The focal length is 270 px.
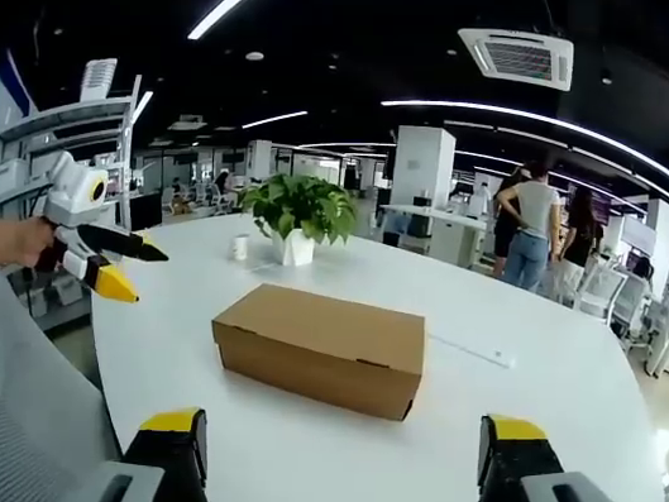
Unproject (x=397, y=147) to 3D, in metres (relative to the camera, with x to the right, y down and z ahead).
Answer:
(1.405, -2.405, 5.679)

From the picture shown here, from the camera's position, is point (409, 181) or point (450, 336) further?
point (409, 181)

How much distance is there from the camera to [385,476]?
216 mm

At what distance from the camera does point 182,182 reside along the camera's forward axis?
6.019m

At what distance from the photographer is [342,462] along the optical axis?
0.772ft

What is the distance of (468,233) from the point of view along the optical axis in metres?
3.128

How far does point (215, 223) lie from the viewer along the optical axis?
1575 mm

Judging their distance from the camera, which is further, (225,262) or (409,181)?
(409,181)

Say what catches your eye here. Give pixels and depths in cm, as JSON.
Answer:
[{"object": "small white cup", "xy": [239, 248], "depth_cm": 88.6}]

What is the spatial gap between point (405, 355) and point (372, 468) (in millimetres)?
147

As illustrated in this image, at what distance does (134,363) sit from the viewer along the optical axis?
0.340 metres

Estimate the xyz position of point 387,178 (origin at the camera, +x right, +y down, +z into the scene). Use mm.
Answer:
(1194, -1674, 5904)

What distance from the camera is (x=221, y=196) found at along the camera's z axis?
207.26 inches

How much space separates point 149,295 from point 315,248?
676 millimetres

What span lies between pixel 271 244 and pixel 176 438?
1091mm

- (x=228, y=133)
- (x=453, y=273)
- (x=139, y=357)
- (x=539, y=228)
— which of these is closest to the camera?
(x=139, y=357)

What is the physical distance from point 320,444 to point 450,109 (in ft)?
18.084

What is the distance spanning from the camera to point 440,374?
0.398 m
